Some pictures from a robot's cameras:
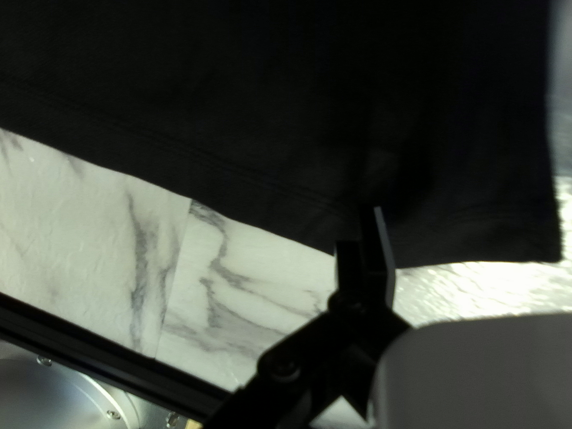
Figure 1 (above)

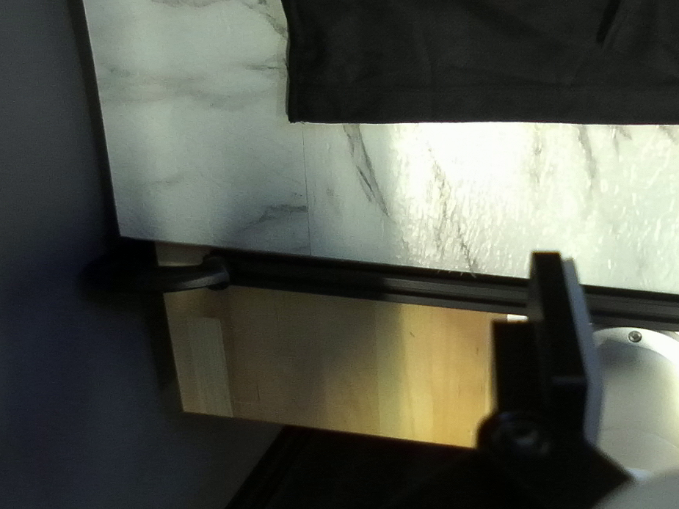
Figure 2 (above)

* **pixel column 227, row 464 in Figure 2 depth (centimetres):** 89.8
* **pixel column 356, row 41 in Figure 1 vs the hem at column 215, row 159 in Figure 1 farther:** hem at column 215, row 159 in Figure 1
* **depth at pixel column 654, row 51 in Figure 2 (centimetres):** 47.2
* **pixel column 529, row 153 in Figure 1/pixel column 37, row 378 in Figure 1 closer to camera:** pixel column 529, row 153 in Figure 1
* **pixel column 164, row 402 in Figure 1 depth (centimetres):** 25.9
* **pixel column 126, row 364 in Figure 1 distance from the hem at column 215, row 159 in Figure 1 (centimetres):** 15.6
